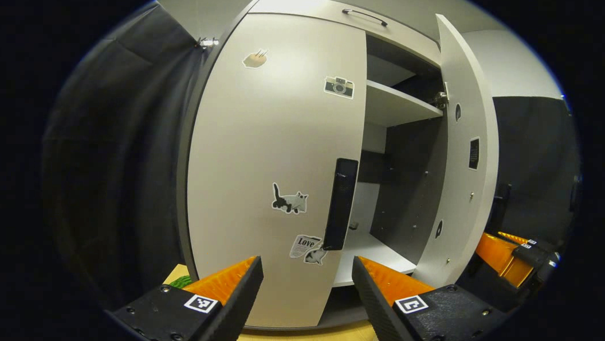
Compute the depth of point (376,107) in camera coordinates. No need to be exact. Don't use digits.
forty centimetres
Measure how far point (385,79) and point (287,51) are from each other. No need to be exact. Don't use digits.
forty-one centimetres
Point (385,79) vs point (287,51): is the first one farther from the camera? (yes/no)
yes
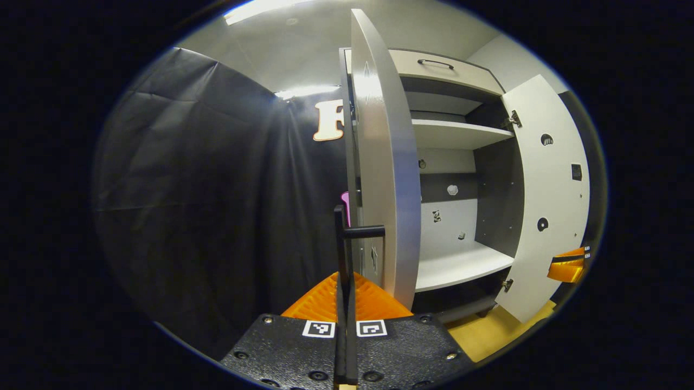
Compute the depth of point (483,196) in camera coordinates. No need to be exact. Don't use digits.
fifty-two centimetres
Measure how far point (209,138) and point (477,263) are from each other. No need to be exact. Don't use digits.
ninety-seven centimetres
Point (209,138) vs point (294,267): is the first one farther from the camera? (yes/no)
no
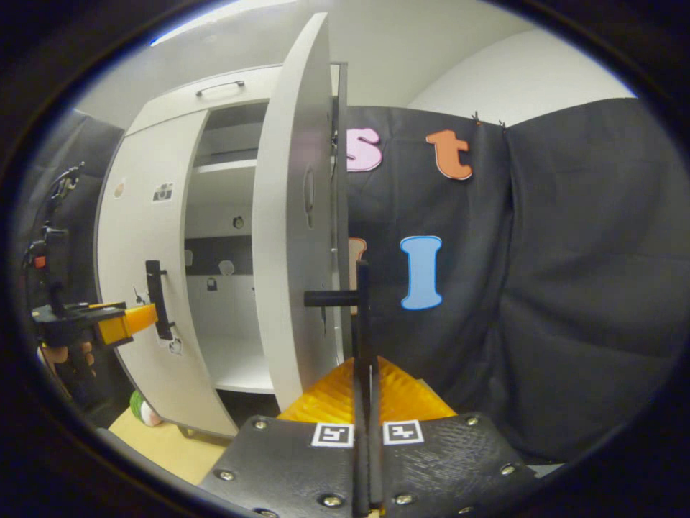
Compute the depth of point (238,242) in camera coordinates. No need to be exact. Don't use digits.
sixty centimetres
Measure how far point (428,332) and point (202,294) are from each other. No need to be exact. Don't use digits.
seventy-three centimetres
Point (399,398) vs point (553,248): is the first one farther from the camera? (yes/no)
no
